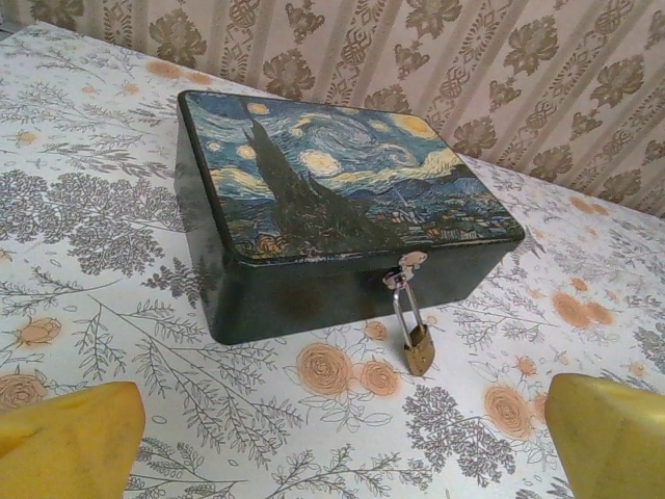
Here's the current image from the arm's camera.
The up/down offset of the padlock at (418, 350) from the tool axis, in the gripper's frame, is 12 cm down.
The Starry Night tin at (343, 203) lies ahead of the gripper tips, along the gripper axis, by 19 cm.
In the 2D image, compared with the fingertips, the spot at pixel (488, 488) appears lower.
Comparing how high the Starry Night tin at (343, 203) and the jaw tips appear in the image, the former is higher.
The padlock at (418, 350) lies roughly 21 cm from the fingertips.
